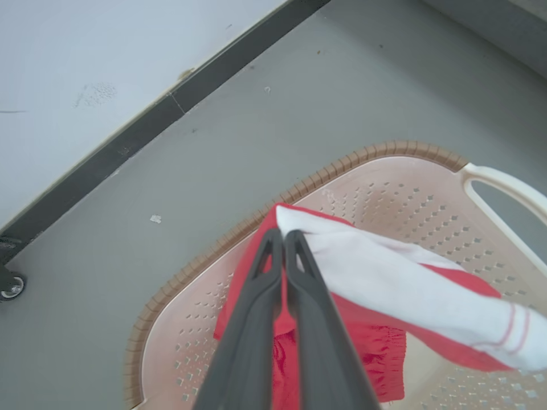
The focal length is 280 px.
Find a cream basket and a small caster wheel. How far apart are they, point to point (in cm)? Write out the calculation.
Cream basket: pixel (396, 187), depth ~ 20.6 cm
Small caster wheel: pixel (9, 295), depth ~ 32.6 cm
Gap in the image plane ~ 44.4 cm
Depth gap = 32.6 - 20.6 = 12.0 cm
Distance = sqrt(gap in the image plane**2 + depth gap**2) = sqrt(44.4**2 + 12.0**2) = 46.0 cm
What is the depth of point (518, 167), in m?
0.327
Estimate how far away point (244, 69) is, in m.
0.406
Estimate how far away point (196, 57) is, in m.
0.362
